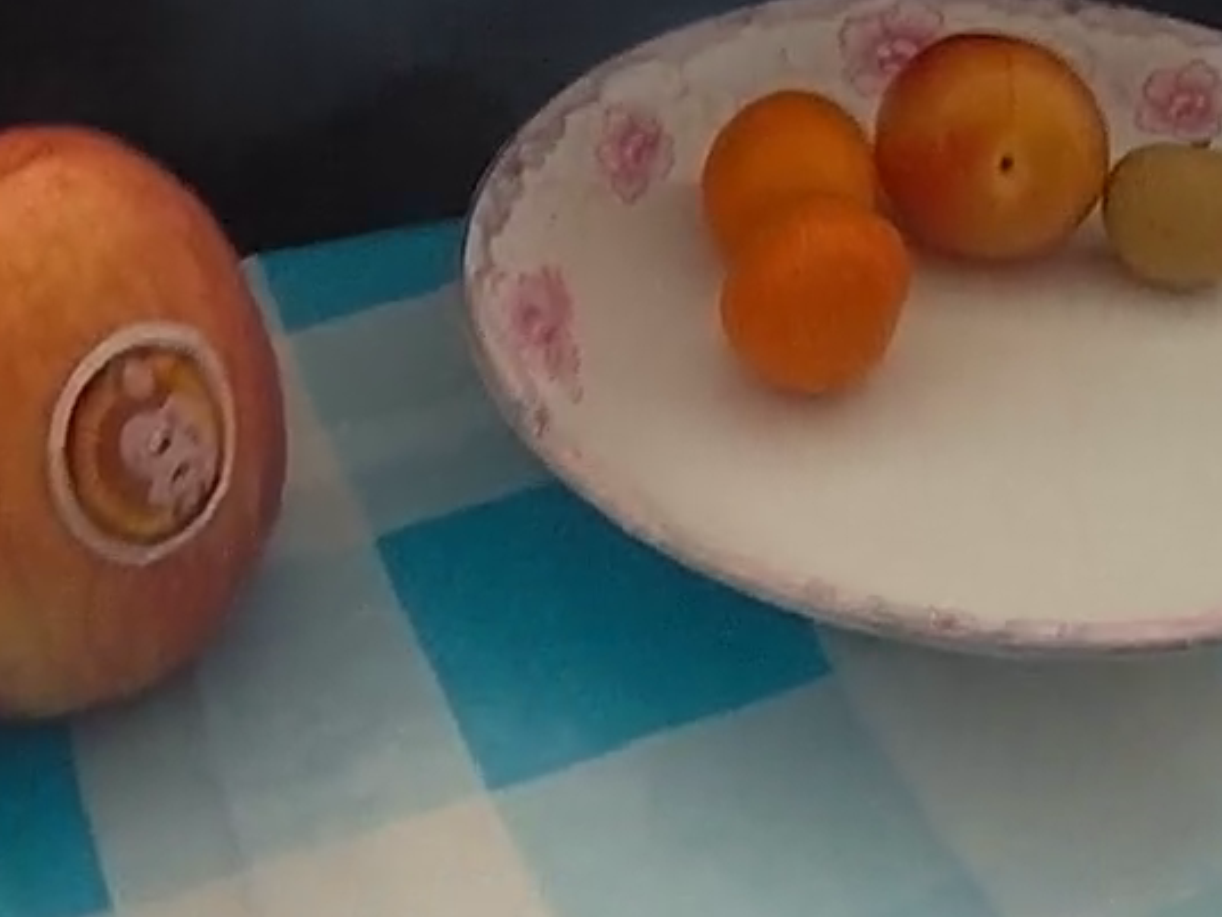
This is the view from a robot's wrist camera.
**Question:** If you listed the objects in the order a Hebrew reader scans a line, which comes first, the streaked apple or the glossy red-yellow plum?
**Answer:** The glossy red-yellow plum

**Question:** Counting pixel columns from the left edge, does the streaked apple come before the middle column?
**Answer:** Yes

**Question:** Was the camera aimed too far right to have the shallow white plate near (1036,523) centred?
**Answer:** No

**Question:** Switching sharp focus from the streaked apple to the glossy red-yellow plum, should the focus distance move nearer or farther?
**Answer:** Farther

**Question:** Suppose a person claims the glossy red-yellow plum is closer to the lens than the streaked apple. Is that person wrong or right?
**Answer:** Wrong

